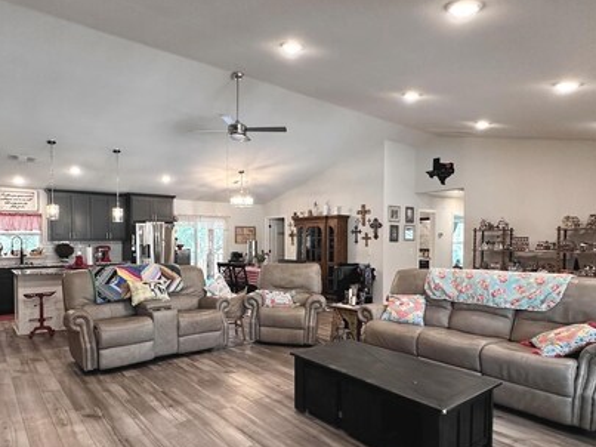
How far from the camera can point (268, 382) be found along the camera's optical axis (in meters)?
3.60

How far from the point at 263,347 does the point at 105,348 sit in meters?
1.89

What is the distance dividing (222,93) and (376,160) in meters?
3.85

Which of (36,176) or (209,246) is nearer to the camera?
(36,176)

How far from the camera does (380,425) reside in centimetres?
249

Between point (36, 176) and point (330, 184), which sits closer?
point (36, 176)

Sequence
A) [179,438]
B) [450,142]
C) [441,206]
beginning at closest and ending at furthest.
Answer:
[179,438] < [450,142] < [441,206]

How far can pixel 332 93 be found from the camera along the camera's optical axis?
4.68 metres

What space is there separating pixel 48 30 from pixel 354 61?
110 inches

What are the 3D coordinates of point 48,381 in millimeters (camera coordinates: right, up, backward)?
(-2354, -1483, -3369)

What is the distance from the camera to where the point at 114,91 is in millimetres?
4733

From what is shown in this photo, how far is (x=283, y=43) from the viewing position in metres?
3.25

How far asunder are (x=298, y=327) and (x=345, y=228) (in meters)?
4.11

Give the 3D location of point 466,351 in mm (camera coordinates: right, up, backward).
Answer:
(1362, -1074, -3439)

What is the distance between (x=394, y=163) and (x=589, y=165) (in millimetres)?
2938

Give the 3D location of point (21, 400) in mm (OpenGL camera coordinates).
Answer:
(-2295, -1466, -2930)

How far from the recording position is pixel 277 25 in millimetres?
2907

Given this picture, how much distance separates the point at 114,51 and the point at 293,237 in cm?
633

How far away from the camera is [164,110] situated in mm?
5461

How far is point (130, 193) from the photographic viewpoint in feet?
26.6

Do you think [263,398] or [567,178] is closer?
[263,398]

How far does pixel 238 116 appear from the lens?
19.5 feet

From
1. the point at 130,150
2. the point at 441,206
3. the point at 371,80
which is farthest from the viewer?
the point at 441,206
